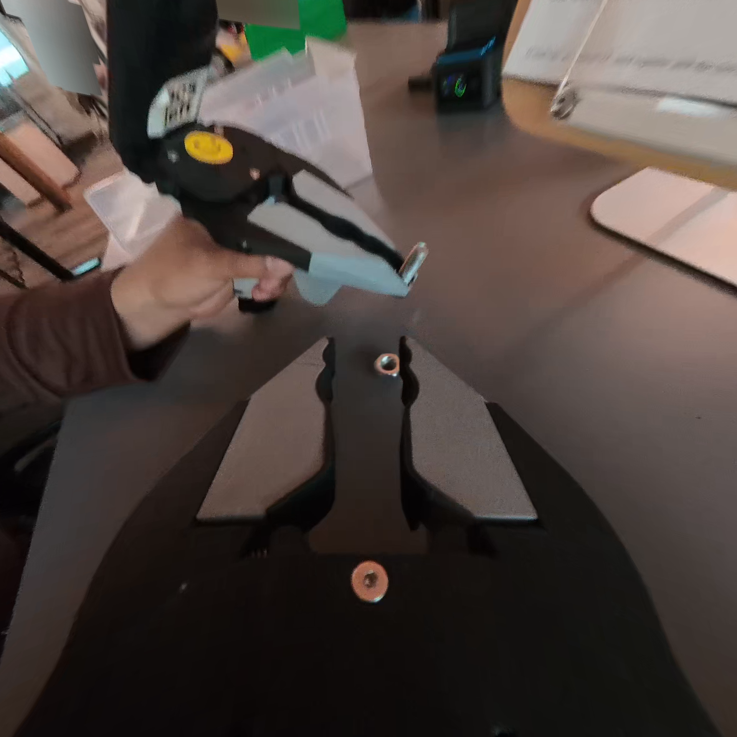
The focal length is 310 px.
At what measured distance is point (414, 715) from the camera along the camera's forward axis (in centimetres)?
3.8

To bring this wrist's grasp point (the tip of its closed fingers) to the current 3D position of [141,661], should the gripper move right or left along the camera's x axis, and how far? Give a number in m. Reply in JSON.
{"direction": "left", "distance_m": 0.030}

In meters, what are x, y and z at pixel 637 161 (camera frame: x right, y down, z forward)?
(0.121, -0.093, 0.139)

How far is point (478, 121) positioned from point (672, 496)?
0.411 m

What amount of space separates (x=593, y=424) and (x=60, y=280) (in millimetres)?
3498

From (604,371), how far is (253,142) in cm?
24.7

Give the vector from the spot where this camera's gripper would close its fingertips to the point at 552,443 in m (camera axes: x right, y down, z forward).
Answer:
(0.092, 0.051, 0.000)

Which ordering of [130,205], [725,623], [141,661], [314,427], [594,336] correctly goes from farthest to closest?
[130,205]
[594,336]
[725,623]
[314,427]
[141,661]

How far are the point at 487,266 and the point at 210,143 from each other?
197 mm

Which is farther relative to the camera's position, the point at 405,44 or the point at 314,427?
the point at 405,44

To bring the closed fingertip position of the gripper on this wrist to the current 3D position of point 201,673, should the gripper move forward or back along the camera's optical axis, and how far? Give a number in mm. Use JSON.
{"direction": "back", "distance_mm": 113}

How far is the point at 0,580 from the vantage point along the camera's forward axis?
0.257 metres

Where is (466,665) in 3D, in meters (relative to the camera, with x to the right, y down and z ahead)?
(0.013, 0.040, 0.041)

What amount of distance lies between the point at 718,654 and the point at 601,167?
1.020ft

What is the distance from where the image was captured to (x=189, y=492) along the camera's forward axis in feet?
0.221

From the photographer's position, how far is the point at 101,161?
449.4 cm

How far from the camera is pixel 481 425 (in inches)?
3.40

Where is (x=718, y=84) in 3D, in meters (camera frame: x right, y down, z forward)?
(0.127, -0.104, 0.113)

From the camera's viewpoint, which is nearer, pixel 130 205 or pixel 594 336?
pixel 594 336

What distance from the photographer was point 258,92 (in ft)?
1.388

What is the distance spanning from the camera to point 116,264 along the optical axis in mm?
433

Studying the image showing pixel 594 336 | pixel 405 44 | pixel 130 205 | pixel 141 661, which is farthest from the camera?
pixel 405 44

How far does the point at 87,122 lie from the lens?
189.81 inches

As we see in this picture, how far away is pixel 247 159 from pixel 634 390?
250 mm

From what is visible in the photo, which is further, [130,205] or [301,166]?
[130,205]

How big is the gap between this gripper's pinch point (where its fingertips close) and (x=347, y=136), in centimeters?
28.3

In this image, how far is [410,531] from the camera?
5.89 inches
